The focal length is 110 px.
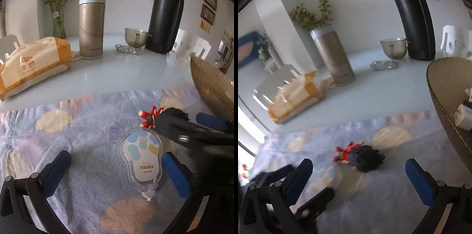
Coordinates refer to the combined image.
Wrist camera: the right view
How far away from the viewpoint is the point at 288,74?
59.4 centimetres

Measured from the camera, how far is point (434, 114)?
5.92 inches

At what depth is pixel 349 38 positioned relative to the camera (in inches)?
25.95

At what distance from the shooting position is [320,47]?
0.849ft

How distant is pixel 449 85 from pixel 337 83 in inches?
11.88

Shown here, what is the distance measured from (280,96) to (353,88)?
22.7 centimetres

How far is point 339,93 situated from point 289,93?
15.2cm

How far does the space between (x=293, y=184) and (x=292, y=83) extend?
1.058 ft

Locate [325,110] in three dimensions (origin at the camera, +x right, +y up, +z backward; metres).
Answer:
(-0.073, 0.016, -0.267)

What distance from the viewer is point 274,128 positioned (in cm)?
32.4

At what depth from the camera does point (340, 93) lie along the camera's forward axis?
30.3 centimetres

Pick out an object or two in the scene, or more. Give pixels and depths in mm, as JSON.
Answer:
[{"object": "small doll", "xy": [360, 158], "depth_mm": 119}, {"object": "ribbed brown bowl", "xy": [447, 86], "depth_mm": 134}, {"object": "blurred dispenser", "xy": [326, 174], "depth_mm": 129}]

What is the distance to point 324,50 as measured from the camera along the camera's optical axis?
0.263 m

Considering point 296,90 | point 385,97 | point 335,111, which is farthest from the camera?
point 296,90

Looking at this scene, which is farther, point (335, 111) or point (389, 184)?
point (335, 111)

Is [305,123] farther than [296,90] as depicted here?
No

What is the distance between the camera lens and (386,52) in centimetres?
36.6

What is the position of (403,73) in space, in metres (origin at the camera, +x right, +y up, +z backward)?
(0.137, 0.129, -0.282)
